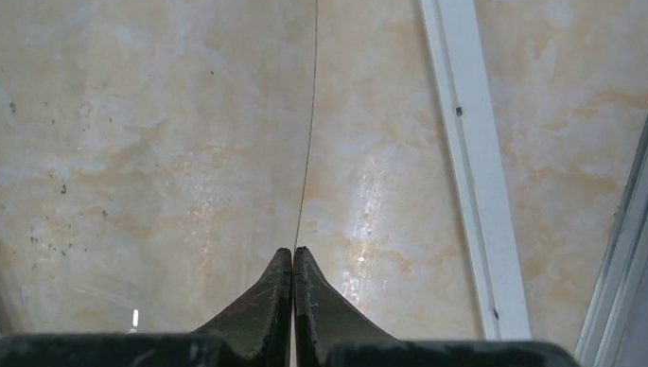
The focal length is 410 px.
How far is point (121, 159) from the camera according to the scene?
24.6 centimetres

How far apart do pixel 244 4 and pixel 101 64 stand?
0.092 m

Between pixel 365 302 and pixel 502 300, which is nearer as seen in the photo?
pixel 502 300

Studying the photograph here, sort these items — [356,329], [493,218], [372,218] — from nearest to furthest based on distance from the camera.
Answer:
1. [356,329]
2. [493,218]
3. [372,218]

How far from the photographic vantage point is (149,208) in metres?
0.250

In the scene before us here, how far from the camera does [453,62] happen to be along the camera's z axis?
0.220 meters

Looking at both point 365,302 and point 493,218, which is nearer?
point 493,218

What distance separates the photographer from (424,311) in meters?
0.262

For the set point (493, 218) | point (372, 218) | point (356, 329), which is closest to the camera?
point (356, 329)

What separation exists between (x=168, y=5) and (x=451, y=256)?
226 millimetres

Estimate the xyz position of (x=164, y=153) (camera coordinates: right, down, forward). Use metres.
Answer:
(-0.098, -0.018, 0.246)

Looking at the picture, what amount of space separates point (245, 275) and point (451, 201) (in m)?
0.136

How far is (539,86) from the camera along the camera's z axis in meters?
0.247

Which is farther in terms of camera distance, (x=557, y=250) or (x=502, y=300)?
(x=557, y=250)

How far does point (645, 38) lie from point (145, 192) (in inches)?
12.13

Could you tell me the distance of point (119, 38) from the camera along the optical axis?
23.7 cm

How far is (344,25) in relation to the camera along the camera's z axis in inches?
9.41

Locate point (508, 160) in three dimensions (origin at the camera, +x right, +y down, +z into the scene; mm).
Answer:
(111, -14, 251)

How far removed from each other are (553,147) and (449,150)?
0.227ft

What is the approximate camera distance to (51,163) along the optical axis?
0.245m

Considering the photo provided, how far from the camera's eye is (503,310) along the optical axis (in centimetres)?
23.7

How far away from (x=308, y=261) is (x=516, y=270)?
0.514 ft

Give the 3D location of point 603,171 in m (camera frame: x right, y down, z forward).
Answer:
(0.169, -0.007, 0.254)
